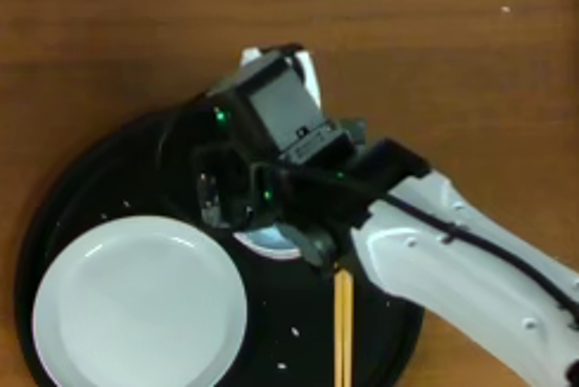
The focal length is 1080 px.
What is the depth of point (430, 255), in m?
0.58
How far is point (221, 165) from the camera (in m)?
0.80
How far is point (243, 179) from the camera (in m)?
0.81
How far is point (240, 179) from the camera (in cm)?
80.4
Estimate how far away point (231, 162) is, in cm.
80.0
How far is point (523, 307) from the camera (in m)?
0.53
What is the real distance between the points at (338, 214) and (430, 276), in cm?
7.2
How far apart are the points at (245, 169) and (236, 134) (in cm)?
10.3
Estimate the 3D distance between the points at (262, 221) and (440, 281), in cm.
26.4
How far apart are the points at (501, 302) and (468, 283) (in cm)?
2.4
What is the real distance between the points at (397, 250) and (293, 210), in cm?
9.4
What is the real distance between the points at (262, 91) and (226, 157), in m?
0.14
